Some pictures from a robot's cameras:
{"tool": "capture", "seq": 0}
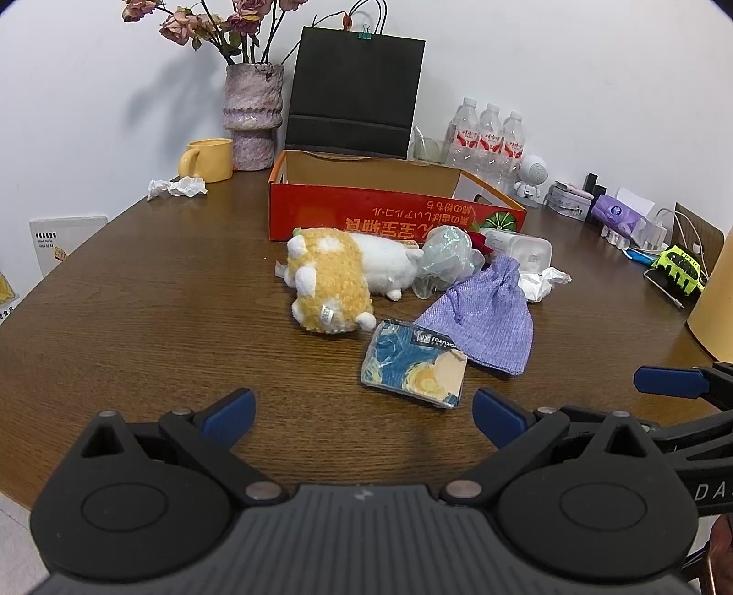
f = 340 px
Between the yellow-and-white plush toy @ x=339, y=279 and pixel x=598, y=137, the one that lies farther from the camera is pixel x=598, y=137.
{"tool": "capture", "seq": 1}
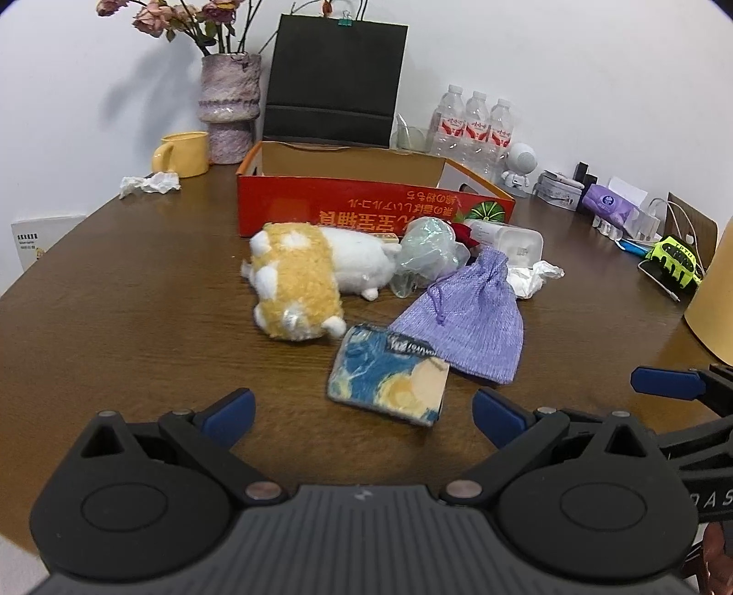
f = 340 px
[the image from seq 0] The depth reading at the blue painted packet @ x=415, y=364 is 22.0 cm.
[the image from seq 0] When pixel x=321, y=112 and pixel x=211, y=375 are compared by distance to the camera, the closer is pixel x=211, y=375.
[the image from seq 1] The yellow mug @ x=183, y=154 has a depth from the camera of 50.5 cm.
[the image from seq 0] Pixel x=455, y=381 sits 21.2 cm from the camera.
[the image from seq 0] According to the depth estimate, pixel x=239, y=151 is 63.8 cm from the camera.
